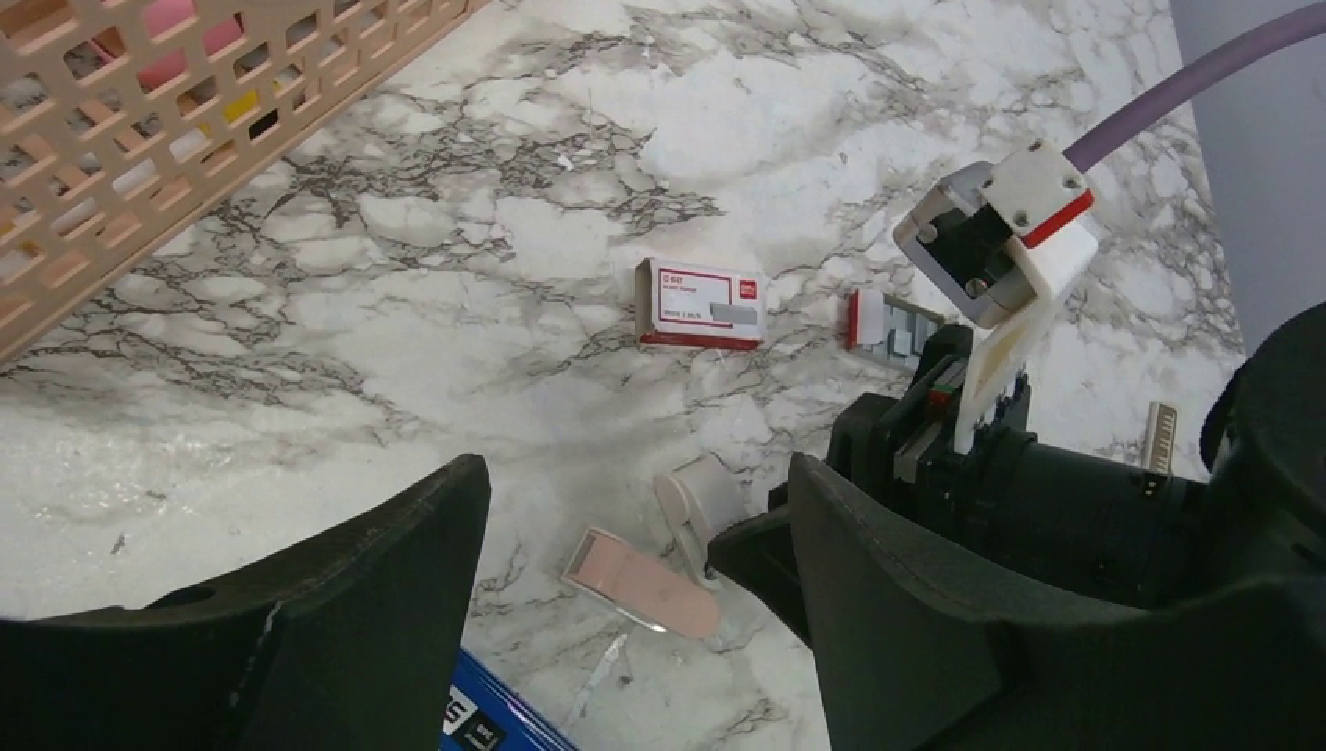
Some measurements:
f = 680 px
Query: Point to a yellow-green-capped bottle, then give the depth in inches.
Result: I'd need a view that shows the yellow-green-capped bottle, and this one doesn't.
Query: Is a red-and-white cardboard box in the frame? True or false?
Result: True
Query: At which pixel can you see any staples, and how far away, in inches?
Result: column 895, row 329, 16 inches
